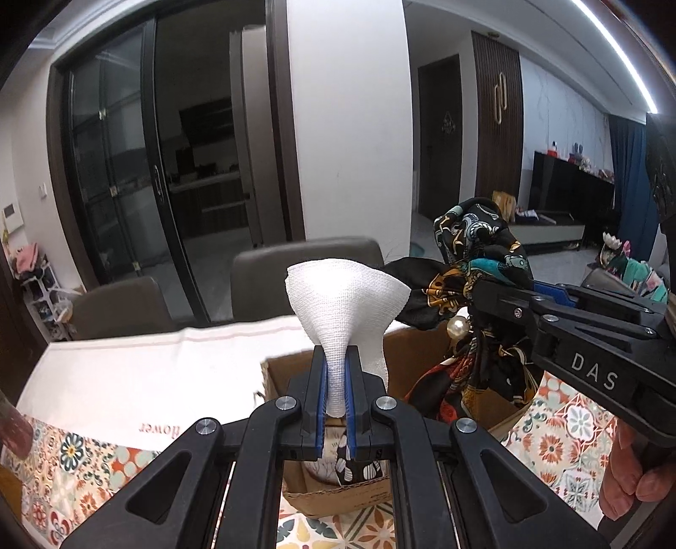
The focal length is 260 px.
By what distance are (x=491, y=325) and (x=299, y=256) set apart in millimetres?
493

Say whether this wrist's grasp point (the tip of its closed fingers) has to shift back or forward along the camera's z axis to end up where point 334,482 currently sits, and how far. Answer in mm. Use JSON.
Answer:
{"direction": "forward", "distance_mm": 108}

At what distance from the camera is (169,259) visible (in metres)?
1.340

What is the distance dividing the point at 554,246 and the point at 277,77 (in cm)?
315.3

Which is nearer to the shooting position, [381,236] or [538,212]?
[381,236]

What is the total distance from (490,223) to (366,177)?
1.193 metres

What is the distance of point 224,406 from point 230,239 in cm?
287.9

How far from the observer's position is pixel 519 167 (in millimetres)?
2029

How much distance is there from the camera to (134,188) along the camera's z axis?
1055 millimetres

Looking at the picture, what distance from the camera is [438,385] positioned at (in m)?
0.162

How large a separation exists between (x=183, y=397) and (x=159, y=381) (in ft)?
0.243

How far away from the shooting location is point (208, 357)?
0.450 metres

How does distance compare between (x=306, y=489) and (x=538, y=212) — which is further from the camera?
(x=538, y=212)

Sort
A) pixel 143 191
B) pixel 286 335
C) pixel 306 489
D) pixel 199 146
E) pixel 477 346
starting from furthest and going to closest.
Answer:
pixel 199 146
pixel 143 191
pixel 286 335
pixel 306 489
pixel 477 346

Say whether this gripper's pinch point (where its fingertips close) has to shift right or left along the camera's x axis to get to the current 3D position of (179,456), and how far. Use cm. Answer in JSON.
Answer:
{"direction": "left", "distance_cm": 4.3}

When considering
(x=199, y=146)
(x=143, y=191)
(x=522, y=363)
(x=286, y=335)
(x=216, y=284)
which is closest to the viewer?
(x=522, y=363)

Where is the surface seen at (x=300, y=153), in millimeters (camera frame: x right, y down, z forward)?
(-161, -622, 1089)

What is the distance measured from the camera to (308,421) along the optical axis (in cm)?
7.3

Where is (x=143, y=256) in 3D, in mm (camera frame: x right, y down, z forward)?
(-1190, -191, 1286)

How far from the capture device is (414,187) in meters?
3.270

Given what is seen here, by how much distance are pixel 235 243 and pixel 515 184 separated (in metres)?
3.210

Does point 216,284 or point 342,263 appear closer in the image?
point 342,263

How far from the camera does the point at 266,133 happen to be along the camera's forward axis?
1.123 metres

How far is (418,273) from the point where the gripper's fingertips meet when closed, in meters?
0.080

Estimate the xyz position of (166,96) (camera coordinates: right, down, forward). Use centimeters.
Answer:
(-210.1, -237.9, 205.1)

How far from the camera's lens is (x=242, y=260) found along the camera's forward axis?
0.566 meters

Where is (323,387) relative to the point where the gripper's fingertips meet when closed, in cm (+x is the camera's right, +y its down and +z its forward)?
(-0.4, 0.1, -4.1)
